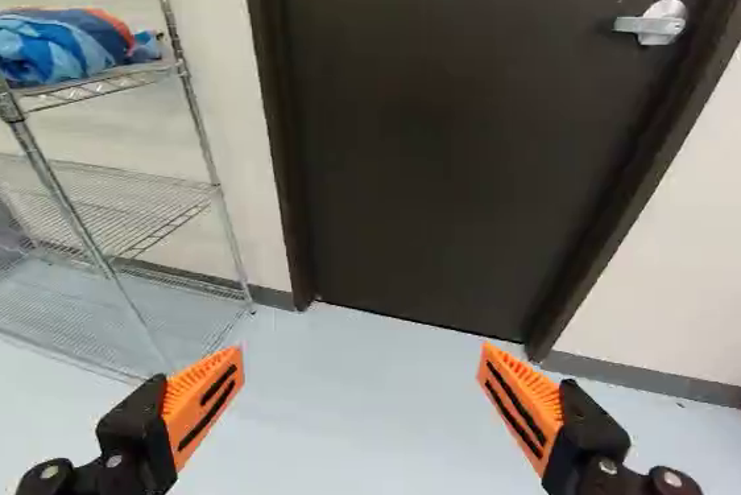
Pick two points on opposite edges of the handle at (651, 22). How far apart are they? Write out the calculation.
Physical span ≈ 7.1 cm
Endpoints: (646, 9), (661, 46)
Apparent span = √((661 - 646)² + (46 - 9)²) = 40 px
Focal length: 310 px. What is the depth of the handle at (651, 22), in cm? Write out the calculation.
Depth = focal length × physical span / apparent span = 310 × 7.1 / 40 = 55.0 cm
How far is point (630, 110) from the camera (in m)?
0.642
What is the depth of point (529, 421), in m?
0.130
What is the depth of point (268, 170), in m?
0.922
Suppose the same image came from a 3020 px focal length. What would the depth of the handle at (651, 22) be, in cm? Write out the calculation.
Depth = focal length × physical span / apparent span = 3020 × 7.1 / 40 = 536.0 cm
